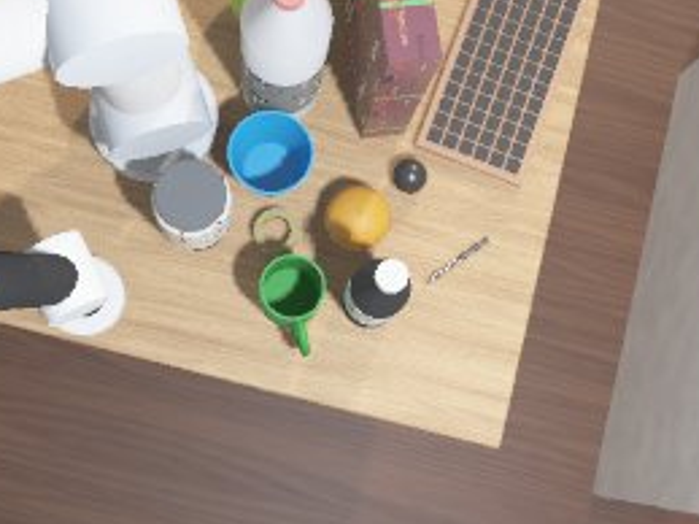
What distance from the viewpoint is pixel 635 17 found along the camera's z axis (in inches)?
84.04

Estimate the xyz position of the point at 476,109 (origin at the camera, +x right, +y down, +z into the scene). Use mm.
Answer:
(144, -174, 1389)

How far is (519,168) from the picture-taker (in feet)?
4.540

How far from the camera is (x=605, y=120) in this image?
2104mm

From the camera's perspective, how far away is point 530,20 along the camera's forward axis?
4.623ft

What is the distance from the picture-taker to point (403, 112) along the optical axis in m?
1.292

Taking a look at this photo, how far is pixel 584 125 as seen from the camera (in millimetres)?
2100

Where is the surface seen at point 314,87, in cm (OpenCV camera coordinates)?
(-3.7, -18.5, 129.5)

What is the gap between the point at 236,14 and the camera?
1358 mm

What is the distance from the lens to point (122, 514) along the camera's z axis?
1950 mm
